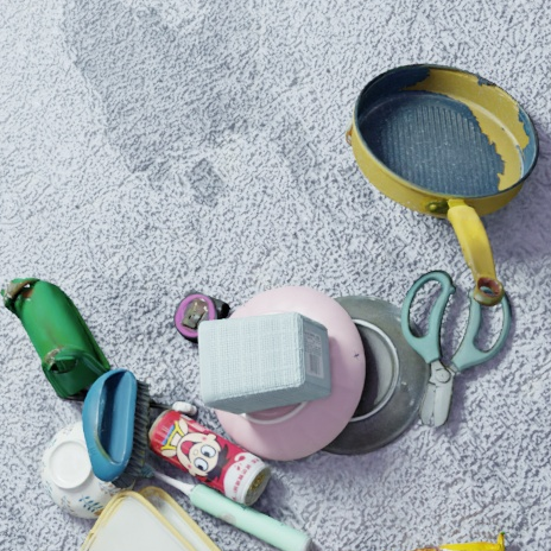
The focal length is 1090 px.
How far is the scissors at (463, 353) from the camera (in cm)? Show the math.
Opposite edges: (439, 270), (439, 427)
True span parallel to the image plane ≈ 16.5 cm
Span in pixels = 427 - 270 = 157 px
Depth = focal length × true span / span in pixels = 1090 × 16.5 / 157 = 114.6 cm
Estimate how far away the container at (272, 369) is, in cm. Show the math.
Opposite edges: (199, 363), (330, 363)
True span parallel to the image plane ≈ 13.3 cm
Span in pixels = 330 - 199 = 131 px
Depth = focal length × true span / span in pixels = 1090 × 13.3 / 131 = 110.7 cm
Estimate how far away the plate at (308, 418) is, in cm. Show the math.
Opposite edges: (290, 285), (290, 461)
True span parallel to the image plane ≈ 19.0 cm
Span in pixels = 461 - 285 = 176 px
Depth = focal length × true span / span in pixels = 1090 × 19.0 / 176 = 117.7 cm
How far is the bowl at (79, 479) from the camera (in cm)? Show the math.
Opposite edges: (52, 437), (97, 516)
True span parallel to the image plane ≈ 10.2 cm
Span in pixels = √((97 - 52)² + (516 - 437)²) = 91 px
Depth = focal length × true span / span in pixels = 1090 × 10.2 / 91 = 122.2 cm
